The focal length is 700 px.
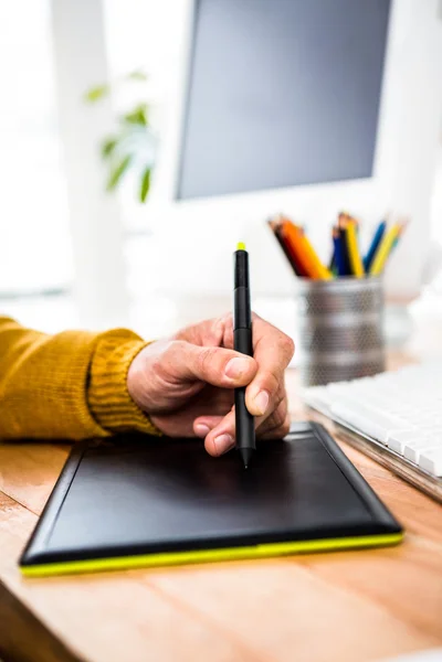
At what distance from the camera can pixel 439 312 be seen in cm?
113

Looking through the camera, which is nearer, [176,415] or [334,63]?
[176,415]

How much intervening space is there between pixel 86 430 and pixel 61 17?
135 cm

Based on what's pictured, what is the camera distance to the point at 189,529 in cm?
34

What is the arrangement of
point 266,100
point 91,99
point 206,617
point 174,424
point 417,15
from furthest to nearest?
point 91,99
point 266,100
point 417,15
point 174,424
point 206,617

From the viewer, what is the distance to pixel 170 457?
1.60 ft

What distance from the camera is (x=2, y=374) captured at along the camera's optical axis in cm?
65

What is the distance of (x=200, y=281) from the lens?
98cm

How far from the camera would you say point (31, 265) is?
182 centimetres

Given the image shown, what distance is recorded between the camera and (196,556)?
324 millimetres

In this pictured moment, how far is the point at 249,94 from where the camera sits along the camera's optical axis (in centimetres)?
90

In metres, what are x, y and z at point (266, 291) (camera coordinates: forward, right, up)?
(0.90, 0.06, 0.05)

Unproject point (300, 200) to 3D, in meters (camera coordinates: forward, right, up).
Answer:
(0.83, 0.09, 0.16)

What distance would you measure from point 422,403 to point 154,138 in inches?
40.3

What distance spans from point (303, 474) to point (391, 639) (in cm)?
17

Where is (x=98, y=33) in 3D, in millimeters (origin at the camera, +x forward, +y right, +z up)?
(1666, -290, 706)

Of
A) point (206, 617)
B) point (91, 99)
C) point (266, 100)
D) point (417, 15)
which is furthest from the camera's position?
point (91, 99)

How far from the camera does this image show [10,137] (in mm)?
1834

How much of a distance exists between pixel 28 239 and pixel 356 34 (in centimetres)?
121

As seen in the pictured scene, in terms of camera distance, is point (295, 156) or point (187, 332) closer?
point (187, 332)

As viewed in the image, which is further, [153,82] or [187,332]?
[153,82]

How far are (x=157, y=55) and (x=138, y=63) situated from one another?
0.10m

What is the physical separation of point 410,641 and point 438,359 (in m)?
0.48
